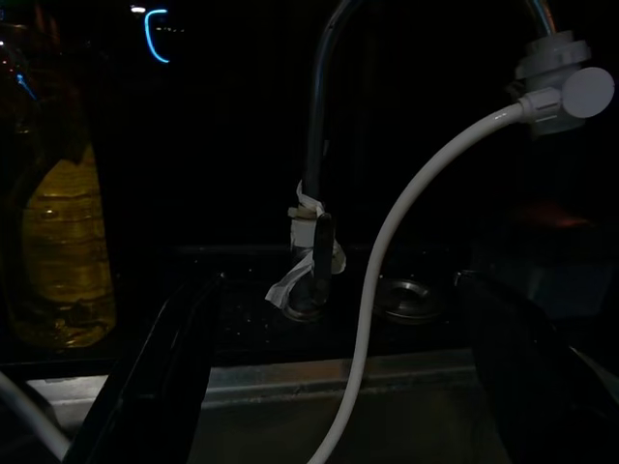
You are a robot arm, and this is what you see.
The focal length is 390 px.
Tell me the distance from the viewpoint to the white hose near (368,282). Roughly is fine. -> About 31 centimetres from the camera.
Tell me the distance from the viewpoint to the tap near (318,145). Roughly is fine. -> About 31 centimetres from the camera.
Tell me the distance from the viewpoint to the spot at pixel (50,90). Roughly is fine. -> About 26 centimetres from the camera.
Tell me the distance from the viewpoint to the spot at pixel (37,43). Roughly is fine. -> About 25 centimetres from the camera.
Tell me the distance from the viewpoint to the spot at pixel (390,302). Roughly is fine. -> About 38 centimetres from the camera.
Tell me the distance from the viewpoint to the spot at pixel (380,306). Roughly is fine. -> About 37 centimetres from the camera.
